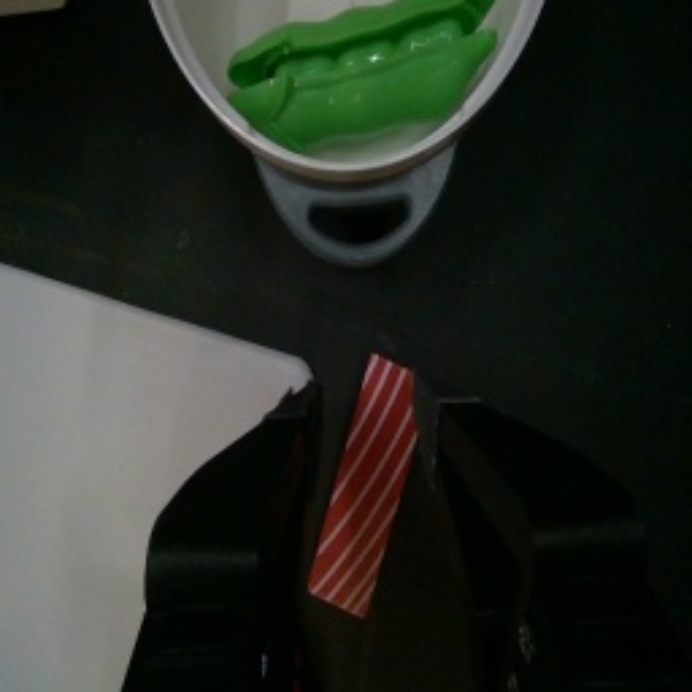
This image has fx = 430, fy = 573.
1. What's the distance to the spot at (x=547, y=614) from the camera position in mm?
Maybe 69 mm.
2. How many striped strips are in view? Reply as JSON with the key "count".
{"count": 1}
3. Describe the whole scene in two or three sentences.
A dark surface holds a white container with a grey handle, and a green toy pea pod lies inside it. Below it, a red strip with white diagonal stripes lies between the black gripper fingers. Part of a flat white object is visible on the left.
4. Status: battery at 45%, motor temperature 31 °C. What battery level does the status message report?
45%
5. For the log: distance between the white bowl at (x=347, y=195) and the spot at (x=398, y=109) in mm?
~38 mm
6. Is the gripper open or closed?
The gripper is open.
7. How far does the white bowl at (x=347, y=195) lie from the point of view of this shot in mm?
121 mm, roughly.
